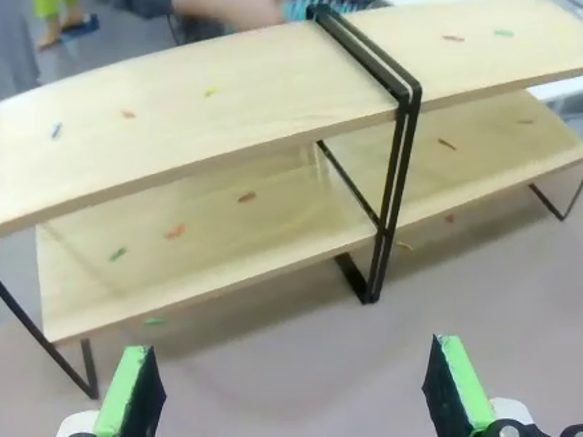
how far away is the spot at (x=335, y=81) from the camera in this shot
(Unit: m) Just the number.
0.446
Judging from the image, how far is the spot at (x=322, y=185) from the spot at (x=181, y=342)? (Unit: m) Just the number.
0.286
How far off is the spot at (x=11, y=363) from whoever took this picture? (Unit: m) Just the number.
0.604
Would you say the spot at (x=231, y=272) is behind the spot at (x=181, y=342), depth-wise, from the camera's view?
nope
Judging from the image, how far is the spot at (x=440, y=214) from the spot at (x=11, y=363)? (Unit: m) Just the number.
0.635
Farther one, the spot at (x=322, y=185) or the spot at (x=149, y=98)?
spot at (x=322, y=185)
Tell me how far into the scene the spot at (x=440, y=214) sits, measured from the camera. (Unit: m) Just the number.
0.578
